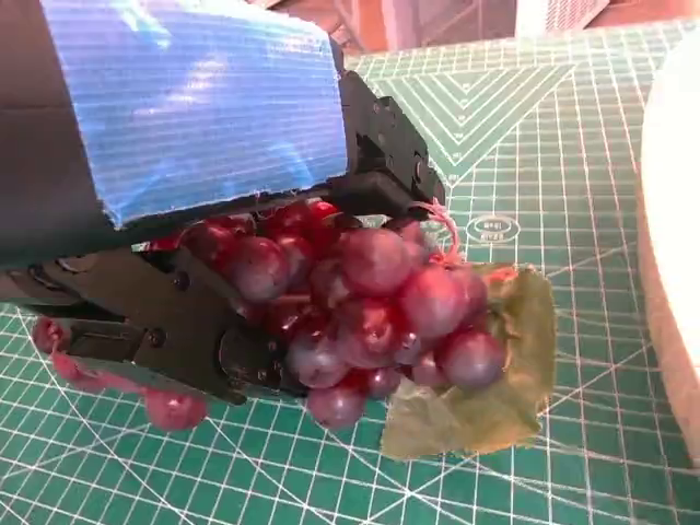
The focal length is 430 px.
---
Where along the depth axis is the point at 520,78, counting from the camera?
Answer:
Relative to the camera, the point at 520,78 sits at a depth of 10.6 inches.
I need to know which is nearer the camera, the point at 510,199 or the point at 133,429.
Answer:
Checking the point at 510,199 against the point at 133,429, the one with less depth is the point at 133,429.
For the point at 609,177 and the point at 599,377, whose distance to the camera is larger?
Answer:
Out of the point at 609,177 and the point at 599,377, the one further from the camera is the point at 609,177.
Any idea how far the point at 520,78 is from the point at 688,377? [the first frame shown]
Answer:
Between the point at 520,78 and the point at 688,377, the distance is 9.2 inches.
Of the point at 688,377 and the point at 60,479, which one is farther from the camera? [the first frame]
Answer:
Seen from the camera, of the point at 60,479 and the point at 688,377 the further one is the point at 60,479.
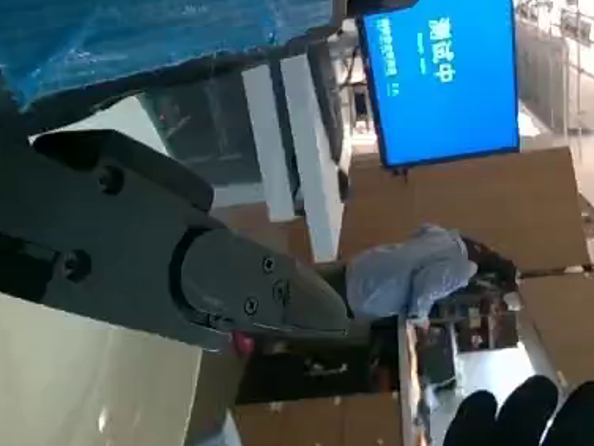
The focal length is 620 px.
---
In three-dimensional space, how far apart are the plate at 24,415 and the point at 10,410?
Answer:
From the plate at 24,415 to the point at 10,410 it is 0.5 inches.
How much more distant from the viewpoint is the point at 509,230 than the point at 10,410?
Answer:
The additional distance from the camera to the point at 509,230, beyond the point at 10,410, is 144.7 inches.
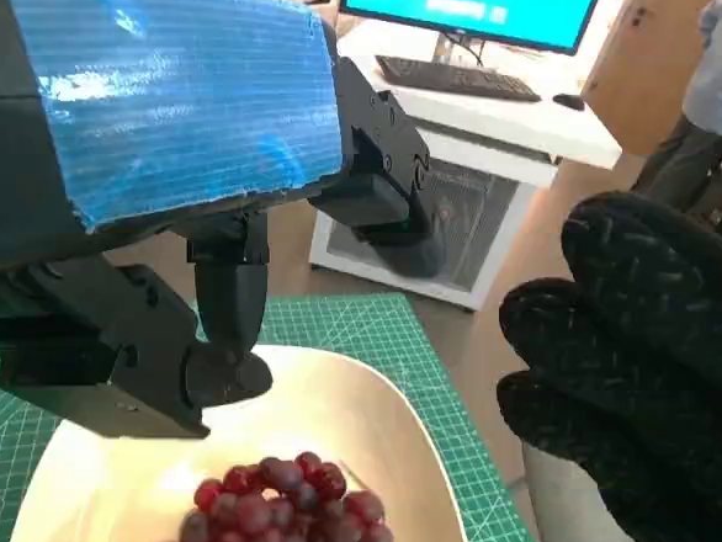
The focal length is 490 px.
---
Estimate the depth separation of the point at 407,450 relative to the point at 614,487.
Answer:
The difference in camera distance, the point at 407,450 minus the point at 614,487, is 9.3 inches.
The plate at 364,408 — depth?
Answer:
The depth at the plate at 364,408 is 14.1 inches.
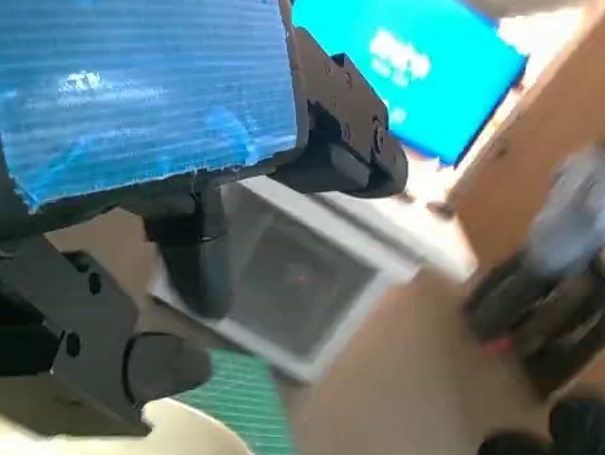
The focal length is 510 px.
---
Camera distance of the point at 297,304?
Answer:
From the lens, the point at 297,304 is about 67.5 inches away.
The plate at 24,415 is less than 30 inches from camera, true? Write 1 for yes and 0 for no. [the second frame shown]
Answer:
1
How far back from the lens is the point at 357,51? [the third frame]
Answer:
The range from the camera to the point at 357,51 is 50.4 inches.
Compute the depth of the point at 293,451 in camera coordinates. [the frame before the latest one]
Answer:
Along the camera's viewing axis, the point at 293,451 is 13.9 inches out.
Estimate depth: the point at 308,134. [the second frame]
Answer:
The point at 308,134 is at a depth of 53.5 inches.
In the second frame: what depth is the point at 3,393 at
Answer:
Along the camera's viewing axis, the point at 3,393 is 12.9 inches out.
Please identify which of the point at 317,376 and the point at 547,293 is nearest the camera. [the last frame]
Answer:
Between the point at 317,376 and the point at 547,293, the one more in the foreground is the point at 317,376.
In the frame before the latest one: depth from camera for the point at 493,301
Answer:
In camera coordinates, the point at 493,301 has a depth of 76.3 inches.
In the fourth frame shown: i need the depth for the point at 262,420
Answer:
The point at 262,420 sits 18.7 inches from the camera.
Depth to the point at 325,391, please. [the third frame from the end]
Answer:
Measured from the camera, the point at 325,391 is 114.8 inches away.
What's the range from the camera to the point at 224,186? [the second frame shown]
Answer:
Relative to the camera, the point at 224,186 sits at a depth of 70.5 inches.
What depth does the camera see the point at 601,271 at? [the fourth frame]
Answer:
The range from the camera to the point at 601,271 is 105.8 inches.
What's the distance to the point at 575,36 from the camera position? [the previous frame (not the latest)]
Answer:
The estimated depth of the point at 575,36 from the camera is 47.4 inches.
